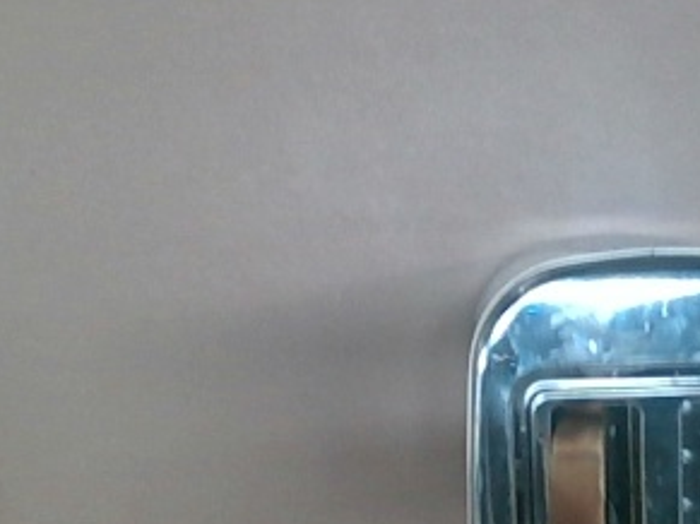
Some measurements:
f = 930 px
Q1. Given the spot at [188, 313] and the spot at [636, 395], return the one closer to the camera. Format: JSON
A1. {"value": "spot at [636, 395]"}

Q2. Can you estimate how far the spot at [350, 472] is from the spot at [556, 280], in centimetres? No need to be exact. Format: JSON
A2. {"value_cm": 25}

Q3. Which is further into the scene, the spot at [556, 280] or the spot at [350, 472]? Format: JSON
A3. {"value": "spot at [350, 472]"}

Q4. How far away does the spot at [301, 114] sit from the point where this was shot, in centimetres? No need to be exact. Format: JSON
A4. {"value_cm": 56}

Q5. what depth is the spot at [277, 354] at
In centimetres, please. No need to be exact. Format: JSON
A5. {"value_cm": 57}

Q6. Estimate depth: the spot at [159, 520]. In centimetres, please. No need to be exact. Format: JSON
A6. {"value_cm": 59}

